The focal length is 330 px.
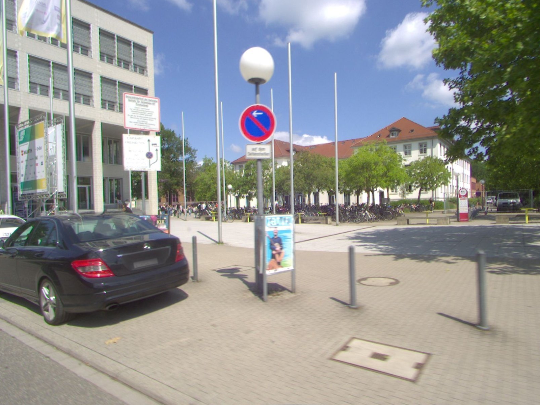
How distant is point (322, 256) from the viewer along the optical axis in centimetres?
936

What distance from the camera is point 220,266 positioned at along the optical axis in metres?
8.45

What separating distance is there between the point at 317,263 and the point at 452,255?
3659 millimetres

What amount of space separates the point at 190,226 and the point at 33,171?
9714mm

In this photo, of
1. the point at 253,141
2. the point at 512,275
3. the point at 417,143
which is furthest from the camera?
the point at 417,143

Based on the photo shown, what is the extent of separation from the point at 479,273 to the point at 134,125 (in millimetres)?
7695

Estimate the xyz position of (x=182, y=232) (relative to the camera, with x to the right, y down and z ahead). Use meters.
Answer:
(-4.96, 1.64, 19.32)

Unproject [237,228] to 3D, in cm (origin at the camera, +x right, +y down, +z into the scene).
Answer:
(-207, 160, 2128)

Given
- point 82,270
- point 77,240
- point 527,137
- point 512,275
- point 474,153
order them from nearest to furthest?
point 82,270, point 77,240, point 512,275, point 527,137, point 474,153

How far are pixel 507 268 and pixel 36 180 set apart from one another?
60.8 ft

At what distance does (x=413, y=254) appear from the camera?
351 inches

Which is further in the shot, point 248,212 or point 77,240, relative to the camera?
point 248,212

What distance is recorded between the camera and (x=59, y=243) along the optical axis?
18.5 ft

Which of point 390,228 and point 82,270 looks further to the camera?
point 390,228

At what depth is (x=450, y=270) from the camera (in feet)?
21.6

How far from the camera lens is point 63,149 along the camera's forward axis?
15855 millimetres

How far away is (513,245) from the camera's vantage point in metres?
9.35

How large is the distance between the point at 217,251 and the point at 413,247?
6.41 m

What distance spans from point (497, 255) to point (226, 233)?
514 inches

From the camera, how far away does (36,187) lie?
52.8 ft

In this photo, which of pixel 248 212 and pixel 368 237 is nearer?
pixel 368 237

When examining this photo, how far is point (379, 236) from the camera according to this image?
1452 centimetres

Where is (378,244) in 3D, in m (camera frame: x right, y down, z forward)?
(3.88, 1.45, 11.57)
